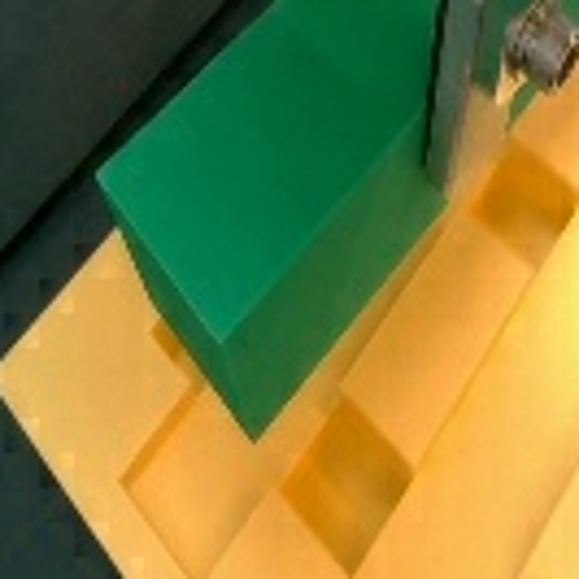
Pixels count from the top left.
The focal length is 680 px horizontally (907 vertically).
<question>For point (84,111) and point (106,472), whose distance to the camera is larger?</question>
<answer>Point (84,111)</answer>
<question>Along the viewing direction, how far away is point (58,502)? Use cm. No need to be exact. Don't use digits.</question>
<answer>Twenty-nine centimetres</answer>
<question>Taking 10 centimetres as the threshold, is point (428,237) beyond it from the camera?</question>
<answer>Yes</answer>
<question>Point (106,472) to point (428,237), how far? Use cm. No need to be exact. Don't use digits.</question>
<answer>Thirteen centimetres</answer>
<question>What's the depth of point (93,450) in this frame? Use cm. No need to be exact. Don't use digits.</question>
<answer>Twenty-four centimetres</answer>
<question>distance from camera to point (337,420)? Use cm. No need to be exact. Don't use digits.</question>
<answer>Twenty-five centimetres</answer>
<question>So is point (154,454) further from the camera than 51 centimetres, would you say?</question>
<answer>No</answer>
